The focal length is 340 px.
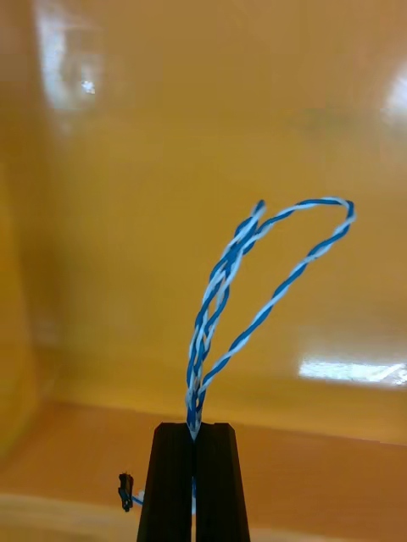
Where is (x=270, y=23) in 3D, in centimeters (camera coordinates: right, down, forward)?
(3.2, -10.7, 14.3)

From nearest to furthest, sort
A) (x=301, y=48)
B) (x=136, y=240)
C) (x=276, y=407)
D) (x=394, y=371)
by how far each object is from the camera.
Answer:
(x=301, y=48) < (x=136, y=240) < (x=394, y=371) < (x=276, y=407)

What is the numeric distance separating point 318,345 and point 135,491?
142 mm

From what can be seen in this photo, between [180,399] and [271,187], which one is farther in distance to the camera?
[180,399]

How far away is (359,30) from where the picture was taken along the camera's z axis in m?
0.14

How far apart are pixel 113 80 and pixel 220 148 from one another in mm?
60

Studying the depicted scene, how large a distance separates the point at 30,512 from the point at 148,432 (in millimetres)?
81

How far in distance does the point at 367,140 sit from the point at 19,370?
0.802 feet

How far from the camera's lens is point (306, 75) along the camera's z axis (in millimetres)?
150

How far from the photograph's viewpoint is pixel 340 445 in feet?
0.77

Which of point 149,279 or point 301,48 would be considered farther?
point 149,279

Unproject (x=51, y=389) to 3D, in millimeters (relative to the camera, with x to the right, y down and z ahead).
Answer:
(-106, 88, 244)

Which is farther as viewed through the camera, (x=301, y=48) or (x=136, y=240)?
(x=136, y=240)

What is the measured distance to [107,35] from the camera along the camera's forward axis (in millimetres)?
150

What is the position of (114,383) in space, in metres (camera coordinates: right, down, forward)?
(-0.058, 0.080, 0.236)

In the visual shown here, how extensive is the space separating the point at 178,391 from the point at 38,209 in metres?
0.15

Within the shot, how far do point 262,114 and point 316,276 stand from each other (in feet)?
0.30

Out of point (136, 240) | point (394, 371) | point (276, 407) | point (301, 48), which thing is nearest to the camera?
point (301, 48)

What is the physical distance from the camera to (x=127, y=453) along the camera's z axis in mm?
218

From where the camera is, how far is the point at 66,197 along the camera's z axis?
184 millimetres

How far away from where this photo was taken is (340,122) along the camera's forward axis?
15.7cm

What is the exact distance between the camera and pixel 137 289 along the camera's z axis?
20.3 centimetres

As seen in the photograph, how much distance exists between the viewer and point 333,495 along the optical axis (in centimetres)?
20.5
